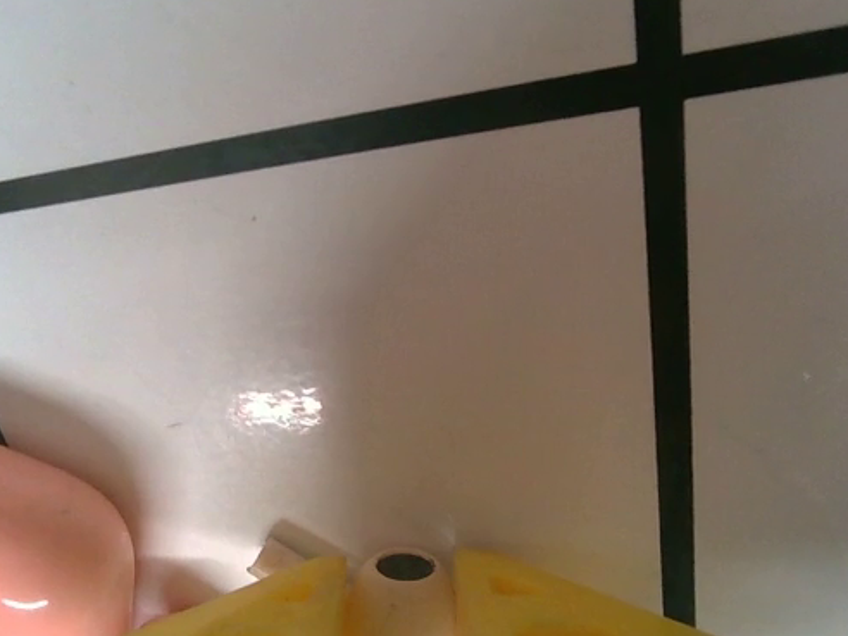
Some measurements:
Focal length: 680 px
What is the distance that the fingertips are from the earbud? My estimate: 10 mm.
